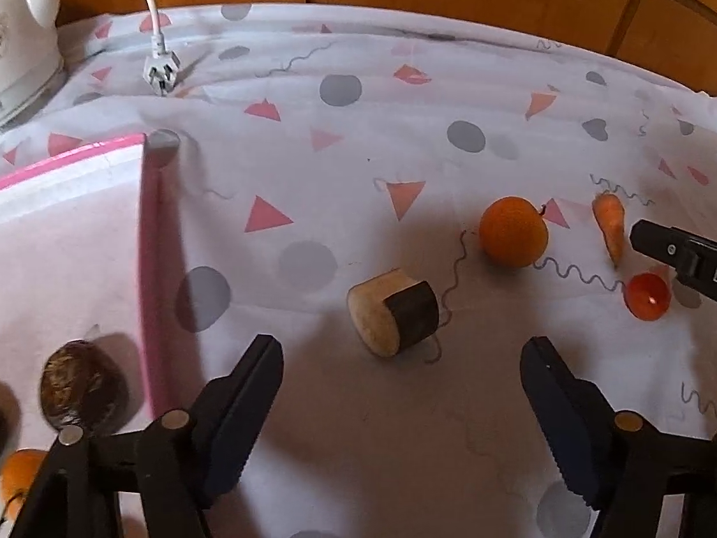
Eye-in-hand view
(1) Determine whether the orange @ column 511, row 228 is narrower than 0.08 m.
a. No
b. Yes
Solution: b.
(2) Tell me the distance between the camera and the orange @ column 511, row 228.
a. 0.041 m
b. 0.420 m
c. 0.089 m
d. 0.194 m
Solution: d.
